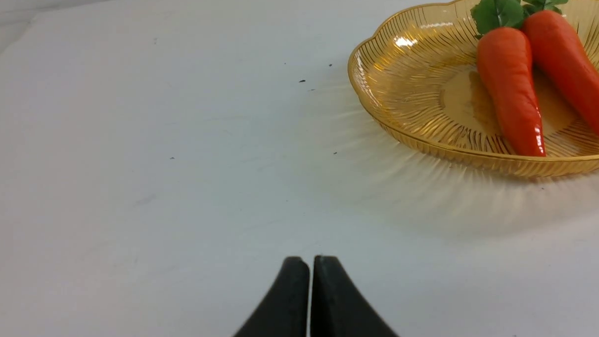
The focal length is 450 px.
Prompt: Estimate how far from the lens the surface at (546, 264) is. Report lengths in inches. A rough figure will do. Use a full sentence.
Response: The z-distance from the camera to the surface at (546, 264) is 10 inches.

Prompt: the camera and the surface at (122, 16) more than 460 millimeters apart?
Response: Yes

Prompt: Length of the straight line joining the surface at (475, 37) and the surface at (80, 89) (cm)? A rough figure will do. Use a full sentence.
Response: Between the surface at (475, 37) and the surface at (80, 89), the distance is 40 centimeters.

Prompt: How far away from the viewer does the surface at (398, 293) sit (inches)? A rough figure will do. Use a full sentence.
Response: In camera coordinates, the surface at (398, 293) has a depth of 10 inches.

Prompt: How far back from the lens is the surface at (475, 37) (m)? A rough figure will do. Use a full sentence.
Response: Measured from the camera, the surface at (475, 37) is 0.41 meters away.

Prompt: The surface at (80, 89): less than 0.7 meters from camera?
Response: Yes

